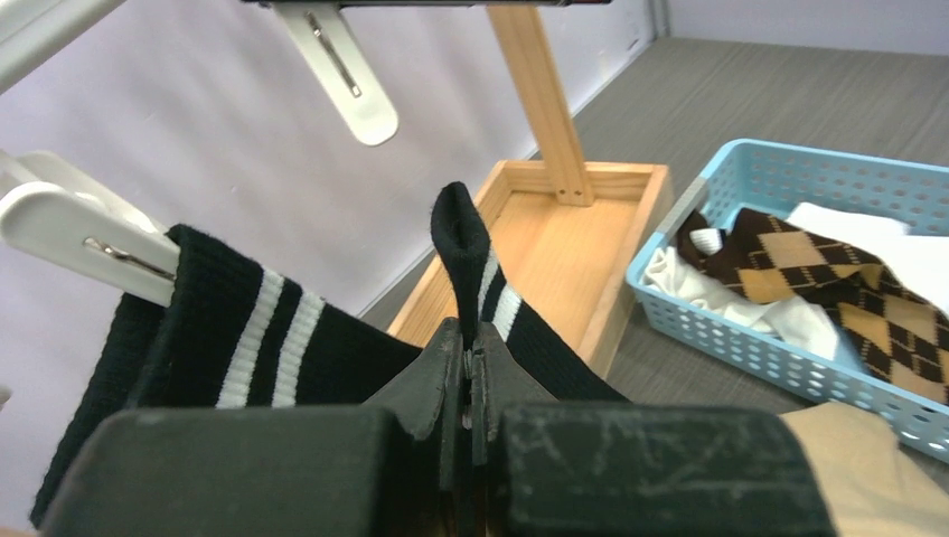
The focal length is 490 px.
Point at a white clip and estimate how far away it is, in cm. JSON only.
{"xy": [71, 223], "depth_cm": 9.7}
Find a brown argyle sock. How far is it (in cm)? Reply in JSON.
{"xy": [776, 262], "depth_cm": 40.8}
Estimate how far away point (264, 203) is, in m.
0.555
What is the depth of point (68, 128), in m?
0.426
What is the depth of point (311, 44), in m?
0.129
